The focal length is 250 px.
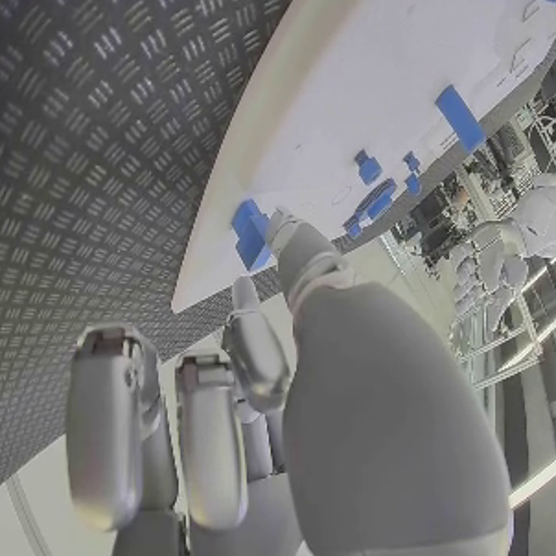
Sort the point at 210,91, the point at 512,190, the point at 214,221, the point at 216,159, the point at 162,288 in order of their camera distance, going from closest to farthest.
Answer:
1. the point at 210,91
2. the point at 216,159
3. the point at 214,221
4. the point at 162,288
5. the point at 512,190

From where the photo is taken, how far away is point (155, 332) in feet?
0.651

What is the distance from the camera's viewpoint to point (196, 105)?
0.266 ft

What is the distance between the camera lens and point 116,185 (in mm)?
83

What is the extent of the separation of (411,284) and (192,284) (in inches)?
60.82

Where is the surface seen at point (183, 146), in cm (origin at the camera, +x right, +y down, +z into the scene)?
(-3.8, -4.2, 9.2)

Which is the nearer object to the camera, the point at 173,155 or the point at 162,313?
the point at 173,155

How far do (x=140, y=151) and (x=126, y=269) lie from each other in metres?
0.060

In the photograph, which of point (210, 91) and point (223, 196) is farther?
point (223, 196)

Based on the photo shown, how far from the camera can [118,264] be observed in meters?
0.114

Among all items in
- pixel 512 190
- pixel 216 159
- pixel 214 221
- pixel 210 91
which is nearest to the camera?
pixel 210 91

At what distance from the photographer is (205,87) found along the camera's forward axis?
0.255 ft

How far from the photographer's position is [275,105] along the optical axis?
0.287 ft

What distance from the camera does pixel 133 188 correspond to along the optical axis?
9.0cm

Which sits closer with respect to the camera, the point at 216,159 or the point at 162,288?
the point at 216,159

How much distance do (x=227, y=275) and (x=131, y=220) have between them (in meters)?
0.103

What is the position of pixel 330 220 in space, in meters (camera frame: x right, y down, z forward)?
(0.053, -0.049, 0.251)

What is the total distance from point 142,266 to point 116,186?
52 mm

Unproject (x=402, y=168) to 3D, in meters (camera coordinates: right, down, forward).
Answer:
(0.140, -0.107, 0.259)

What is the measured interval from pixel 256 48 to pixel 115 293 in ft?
0.393

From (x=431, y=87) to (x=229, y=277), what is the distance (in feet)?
0.591

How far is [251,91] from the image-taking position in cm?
8.7

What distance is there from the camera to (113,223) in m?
0.095
